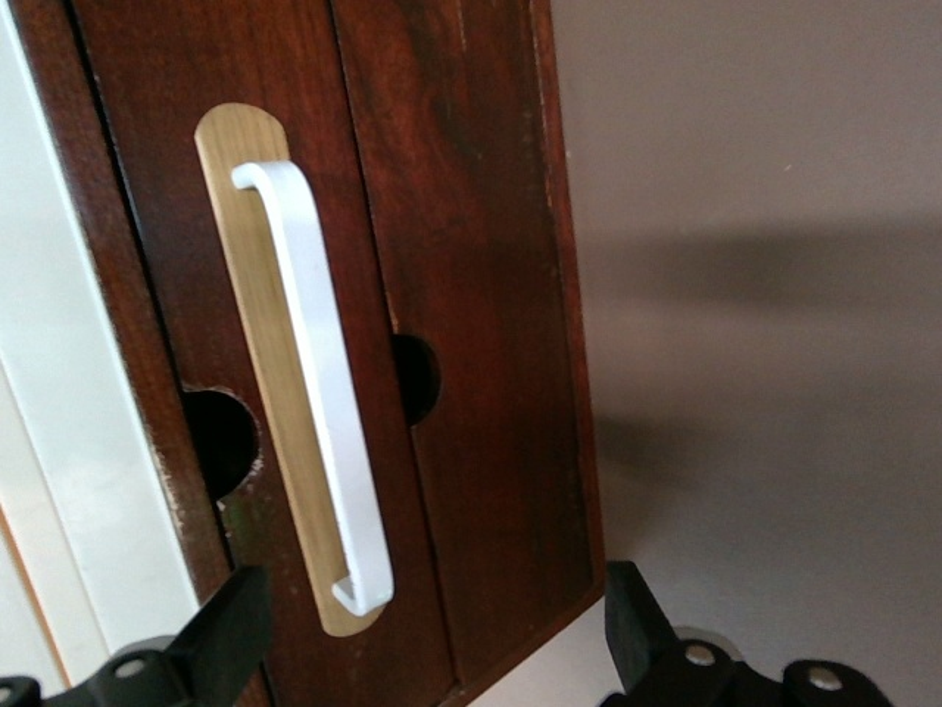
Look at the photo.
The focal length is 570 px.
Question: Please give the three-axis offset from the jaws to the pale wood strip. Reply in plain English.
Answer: The move that takes the tool tip to the pale wood strip, in its own frame, is 6.0 cm left, 3.2 cm up and 4.8 cm forward.

